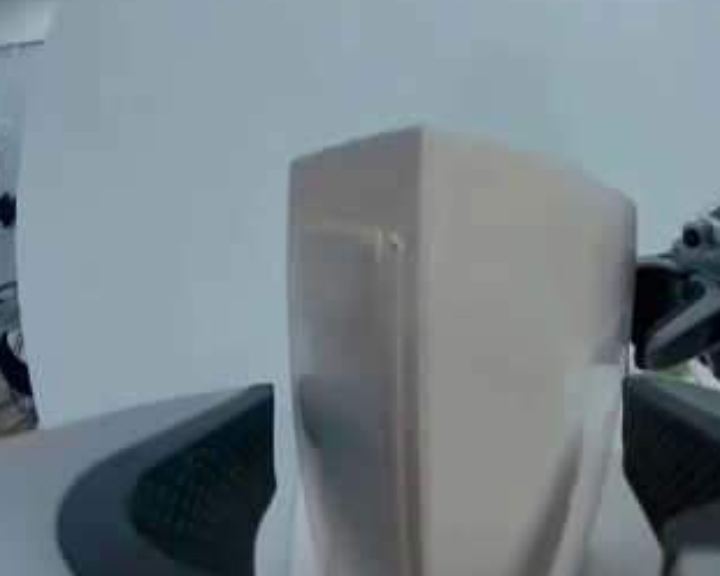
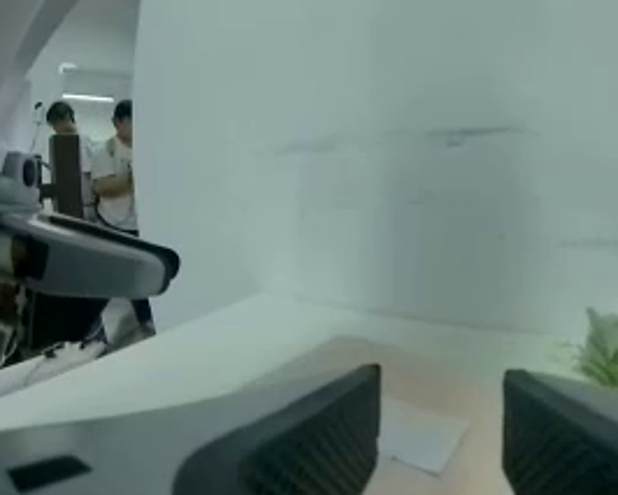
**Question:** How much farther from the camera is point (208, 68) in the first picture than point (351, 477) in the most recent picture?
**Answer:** 0.433 meters.

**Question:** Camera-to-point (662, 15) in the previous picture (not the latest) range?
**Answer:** 0.503 meters.

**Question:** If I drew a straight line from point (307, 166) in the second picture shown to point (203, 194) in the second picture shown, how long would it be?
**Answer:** 0.341 meters.

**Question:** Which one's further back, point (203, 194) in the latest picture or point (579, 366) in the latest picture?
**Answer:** Point (203, 194) in the latest picture.

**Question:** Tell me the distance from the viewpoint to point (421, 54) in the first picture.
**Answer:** 0.532 meters.

